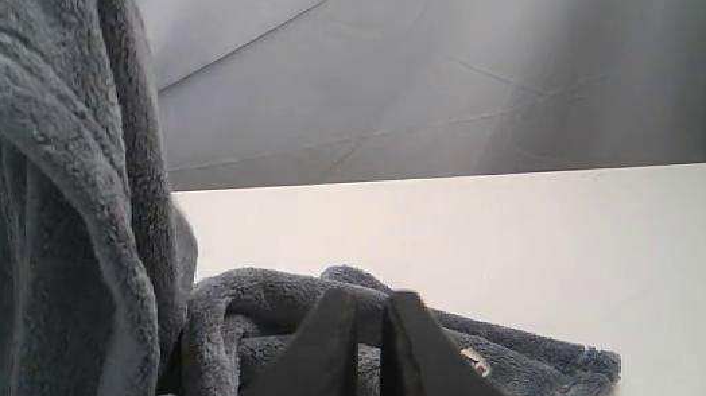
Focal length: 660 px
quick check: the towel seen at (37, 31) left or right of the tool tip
The answer is left.
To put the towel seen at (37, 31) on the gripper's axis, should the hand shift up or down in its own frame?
Shift up.
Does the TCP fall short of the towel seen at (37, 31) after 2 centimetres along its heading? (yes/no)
yes
